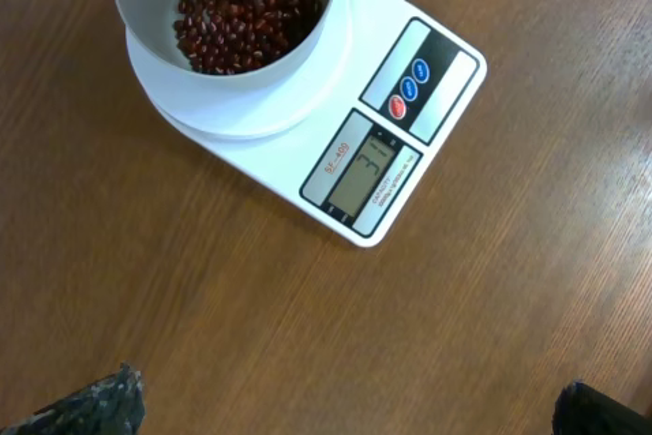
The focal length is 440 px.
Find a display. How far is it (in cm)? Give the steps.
Position in the image: (374, 157)
Opposite edges: (340, 209), (383, 143)
Size in pixels = √((383 − 340)² + (209 − 143)²) = 79 px
True size ≈ 5.2 cm
Depth = focal length × true size / size in pixels = 440 × 5.2 / 79 = 29.0 cm
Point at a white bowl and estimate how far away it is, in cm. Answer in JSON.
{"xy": [150, 33], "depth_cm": 25.2}
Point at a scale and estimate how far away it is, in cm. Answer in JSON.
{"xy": [334, 135], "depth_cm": 28.9}
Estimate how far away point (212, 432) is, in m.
0.302
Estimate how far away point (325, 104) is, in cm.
28.8
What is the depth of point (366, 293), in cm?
30.5
